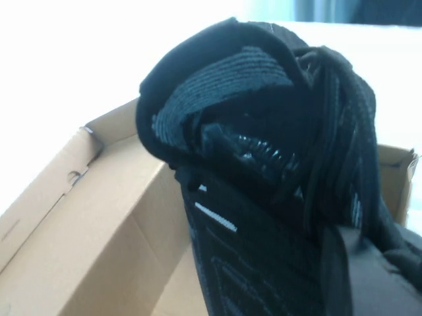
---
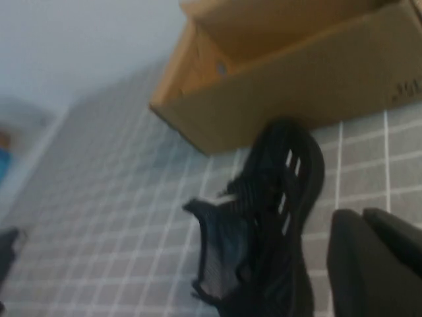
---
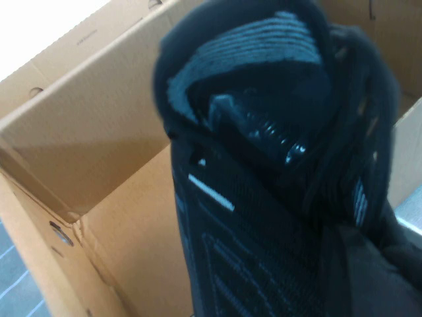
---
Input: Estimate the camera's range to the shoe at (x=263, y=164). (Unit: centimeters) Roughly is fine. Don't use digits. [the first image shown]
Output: thirteen centimetres
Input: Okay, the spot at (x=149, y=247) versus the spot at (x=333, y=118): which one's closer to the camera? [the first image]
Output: the spot at (x=333, y=118)
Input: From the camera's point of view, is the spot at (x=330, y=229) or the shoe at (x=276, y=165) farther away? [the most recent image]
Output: the shoe at (x=276, y=165)
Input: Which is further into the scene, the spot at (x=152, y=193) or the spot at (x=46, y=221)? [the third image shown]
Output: the spot at (x=152, y=193)
